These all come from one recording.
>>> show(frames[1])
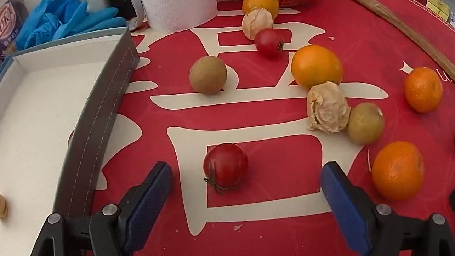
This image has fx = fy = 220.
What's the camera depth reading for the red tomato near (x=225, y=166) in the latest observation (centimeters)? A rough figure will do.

10 centimetres

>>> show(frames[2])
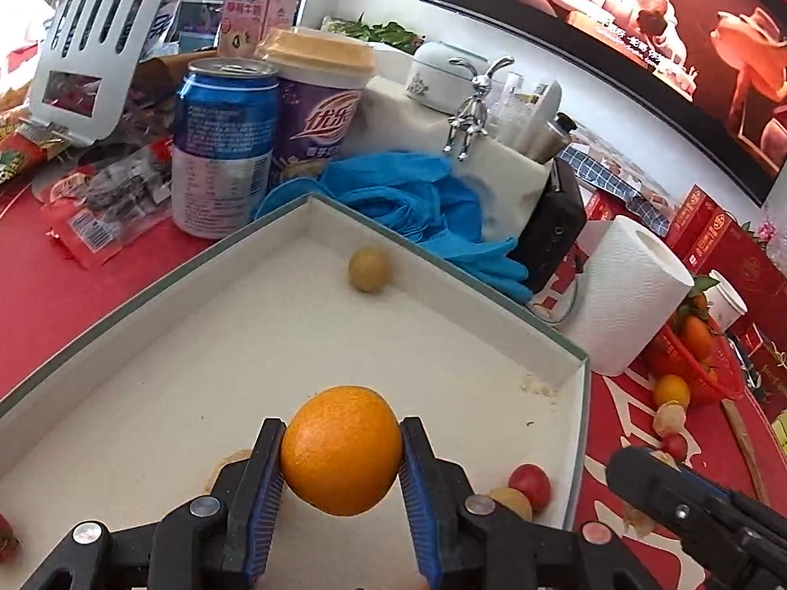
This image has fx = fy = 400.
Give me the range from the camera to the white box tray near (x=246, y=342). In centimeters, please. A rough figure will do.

20 centimetres

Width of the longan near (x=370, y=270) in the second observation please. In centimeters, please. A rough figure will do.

3 centimetres

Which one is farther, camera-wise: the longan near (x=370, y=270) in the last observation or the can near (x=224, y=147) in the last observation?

the longan

